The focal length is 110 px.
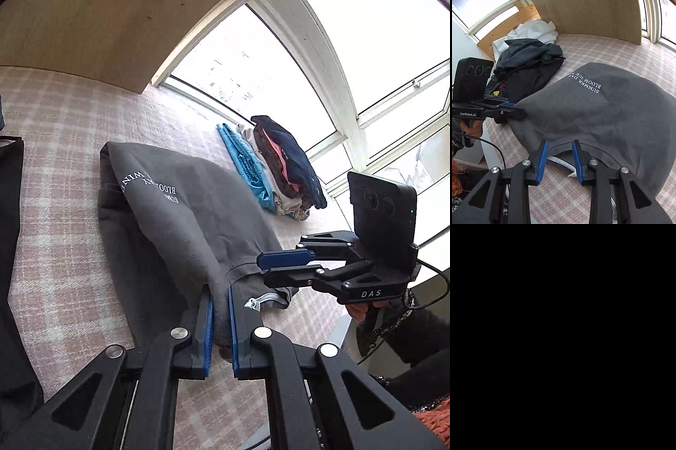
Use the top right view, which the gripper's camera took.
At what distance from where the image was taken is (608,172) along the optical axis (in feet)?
0.22

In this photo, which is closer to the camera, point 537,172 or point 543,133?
point 537,172

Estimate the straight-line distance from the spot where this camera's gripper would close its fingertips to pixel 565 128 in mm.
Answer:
59

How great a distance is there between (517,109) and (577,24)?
1.577ft

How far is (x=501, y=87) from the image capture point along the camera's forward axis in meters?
0.37

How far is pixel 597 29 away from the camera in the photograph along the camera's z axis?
13.35 inches

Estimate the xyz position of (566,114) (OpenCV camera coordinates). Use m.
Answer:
(0.004, 0.004, 0.187)

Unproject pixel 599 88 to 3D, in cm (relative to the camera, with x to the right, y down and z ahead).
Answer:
(7.3, -4.8, 20.4)

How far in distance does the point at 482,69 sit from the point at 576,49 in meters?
0.33

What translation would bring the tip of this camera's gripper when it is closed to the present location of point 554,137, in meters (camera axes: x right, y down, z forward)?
(-0.011, 0.005, 0.053)

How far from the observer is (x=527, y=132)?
183 mm

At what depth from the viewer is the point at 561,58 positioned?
32.7 centimetres

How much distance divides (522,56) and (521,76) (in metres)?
0.09

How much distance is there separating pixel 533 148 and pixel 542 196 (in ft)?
0.38

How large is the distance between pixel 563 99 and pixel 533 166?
136mm

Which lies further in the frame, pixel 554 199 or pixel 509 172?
pixel 554 199

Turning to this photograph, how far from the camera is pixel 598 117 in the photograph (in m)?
0.18

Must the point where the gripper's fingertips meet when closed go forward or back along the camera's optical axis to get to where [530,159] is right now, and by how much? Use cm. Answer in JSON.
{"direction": "back", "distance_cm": 4.3}

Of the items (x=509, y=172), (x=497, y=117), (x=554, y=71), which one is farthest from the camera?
(x=554, y=71)

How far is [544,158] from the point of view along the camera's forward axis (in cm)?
9.1

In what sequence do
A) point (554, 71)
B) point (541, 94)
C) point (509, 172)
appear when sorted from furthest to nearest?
point (554, 71)
point (541, 94)
point (509, 172)

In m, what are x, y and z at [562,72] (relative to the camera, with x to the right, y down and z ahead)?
(-0.005, -0.126, 0.322)

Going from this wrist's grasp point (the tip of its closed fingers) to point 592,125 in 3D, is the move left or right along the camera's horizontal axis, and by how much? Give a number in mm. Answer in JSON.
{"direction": "right", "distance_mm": 55}

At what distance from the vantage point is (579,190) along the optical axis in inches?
6.29

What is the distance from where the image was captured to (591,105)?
0.19 metres

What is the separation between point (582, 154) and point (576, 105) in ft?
0.37

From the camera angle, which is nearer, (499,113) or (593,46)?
(499,113)
